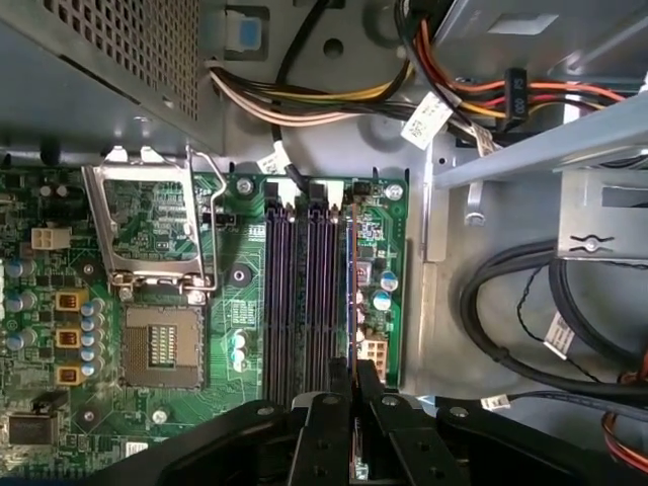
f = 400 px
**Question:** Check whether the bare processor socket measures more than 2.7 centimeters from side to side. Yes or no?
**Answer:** Yes.

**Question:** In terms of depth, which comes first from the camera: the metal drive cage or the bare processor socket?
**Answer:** Of the two, the metal drive cage and the bare processor socket, the one nearest the camera is the metal drive cage.

